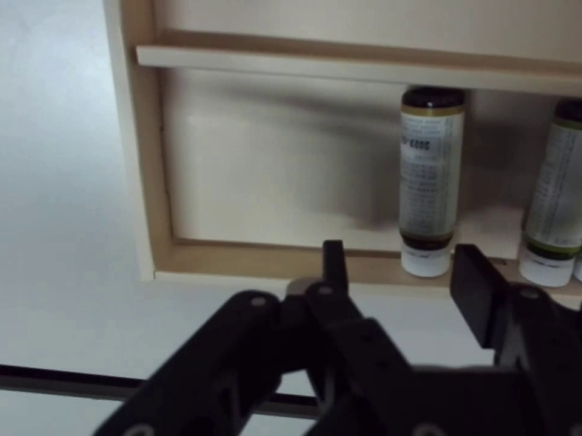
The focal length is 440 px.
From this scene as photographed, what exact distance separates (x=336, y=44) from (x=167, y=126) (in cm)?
7.7

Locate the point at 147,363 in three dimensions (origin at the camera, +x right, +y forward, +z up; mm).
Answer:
(-79, 252, -80)

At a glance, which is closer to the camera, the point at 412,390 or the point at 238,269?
the point at 412,390

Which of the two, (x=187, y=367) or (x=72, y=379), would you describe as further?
(x=72, y=379)

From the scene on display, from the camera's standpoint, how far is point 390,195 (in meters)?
0.200

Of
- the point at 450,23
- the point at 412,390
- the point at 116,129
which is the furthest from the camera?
the point at 116,129

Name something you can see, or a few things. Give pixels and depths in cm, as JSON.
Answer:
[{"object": "lone bottle", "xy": [433, 170], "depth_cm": 17.2}, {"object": "divider", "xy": [354, 68], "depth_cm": 15.8}]

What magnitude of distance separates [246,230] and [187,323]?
67 mm

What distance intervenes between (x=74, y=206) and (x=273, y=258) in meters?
0.093

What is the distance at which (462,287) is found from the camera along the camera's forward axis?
0.155m

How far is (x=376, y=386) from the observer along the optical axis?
80 millimetres

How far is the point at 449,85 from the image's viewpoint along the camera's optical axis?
0.526 ft

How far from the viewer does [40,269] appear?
0.737 feet

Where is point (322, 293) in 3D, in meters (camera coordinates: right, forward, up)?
(0.009, 0.123, -0.021)

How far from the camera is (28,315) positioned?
238 mm

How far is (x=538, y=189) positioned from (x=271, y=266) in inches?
4.73

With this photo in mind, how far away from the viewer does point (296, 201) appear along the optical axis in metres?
0.203

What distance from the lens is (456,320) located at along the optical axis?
0.767ft
